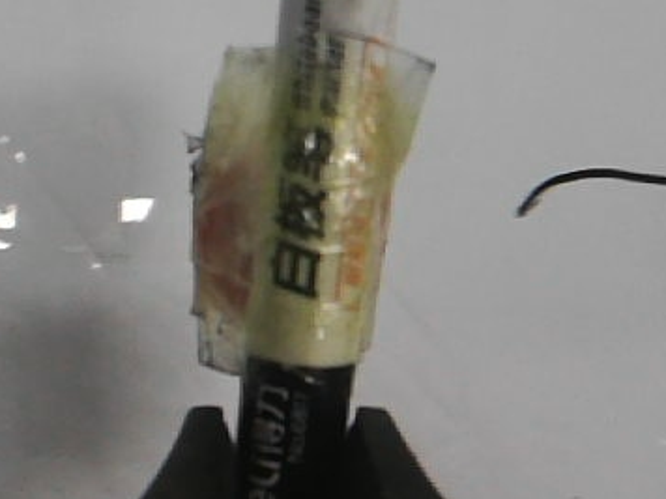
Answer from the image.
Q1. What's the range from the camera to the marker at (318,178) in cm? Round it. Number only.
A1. 10

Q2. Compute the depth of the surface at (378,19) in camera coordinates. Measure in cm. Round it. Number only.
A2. 10

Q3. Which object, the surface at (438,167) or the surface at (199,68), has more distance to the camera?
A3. surface at (438,167)

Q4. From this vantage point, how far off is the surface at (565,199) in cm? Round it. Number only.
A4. 24

